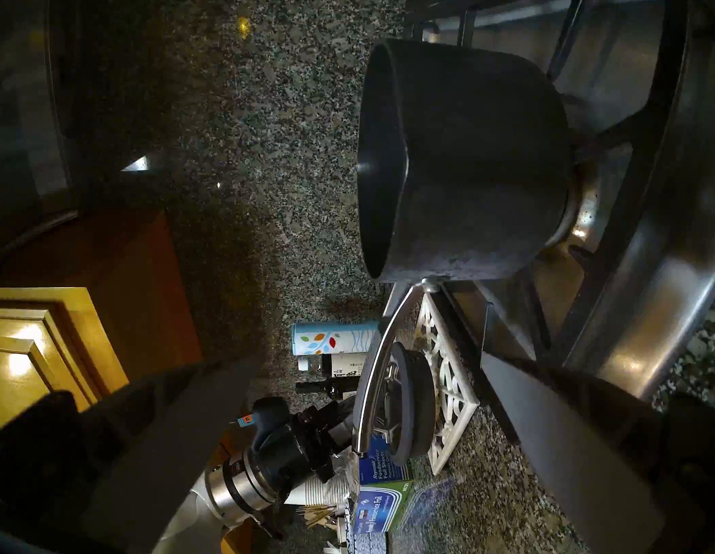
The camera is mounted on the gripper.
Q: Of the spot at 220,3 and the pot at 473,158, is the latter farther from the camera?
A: No.
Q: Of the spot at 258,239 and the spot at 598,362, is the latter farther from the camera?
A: No.
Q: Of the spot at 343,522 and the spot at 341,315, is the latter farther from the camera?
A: No.
